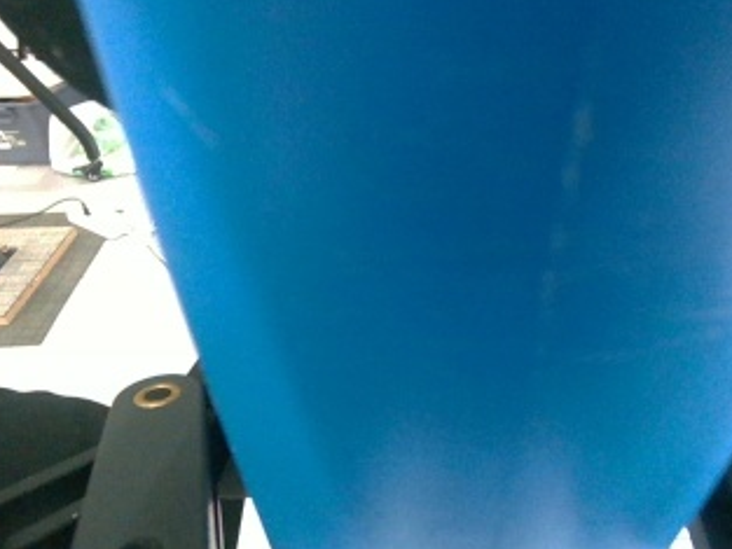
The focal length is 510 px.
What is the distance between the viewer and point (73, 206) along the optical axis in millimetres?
2356

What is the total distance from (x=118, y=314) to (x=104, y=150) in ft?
5.296

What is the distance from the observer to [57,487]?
7.1cm

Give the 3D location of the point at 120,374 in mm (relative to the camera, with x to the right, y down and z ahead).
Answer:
(-682, 280, 1435)

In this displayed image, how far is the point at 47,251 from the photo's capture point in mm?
2004

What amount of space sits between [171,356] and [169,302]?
27.0cm

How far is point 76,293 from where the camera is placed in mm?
1786

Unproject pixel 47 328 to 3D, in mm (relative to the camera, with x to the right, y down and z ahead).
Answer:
(-1009, 171, 1642)

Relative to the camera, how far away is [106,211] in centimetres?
228.8

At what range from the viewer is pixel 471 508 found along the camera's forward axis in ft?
0.212

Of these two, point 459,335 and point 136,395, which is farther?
point 136,395

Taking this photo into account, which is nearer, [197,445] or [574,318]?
[574,318]

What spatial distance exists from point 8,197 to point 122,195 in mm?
598

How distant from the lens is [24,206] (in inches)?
94.36

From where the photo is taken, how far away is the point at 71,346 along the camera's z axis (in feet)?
5.116

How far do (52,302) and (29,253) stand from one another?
390 millimetres

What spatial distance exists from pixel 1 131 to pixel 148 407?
3.461 metres

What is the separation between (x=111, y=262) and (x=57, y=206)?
0.696 m

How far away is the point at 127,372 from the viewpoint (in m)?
1.437

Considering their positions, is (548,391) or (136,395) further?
(136,395)

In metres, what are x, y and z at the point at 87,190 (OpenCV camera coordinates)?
(-1.345, -0.408, 2.496)
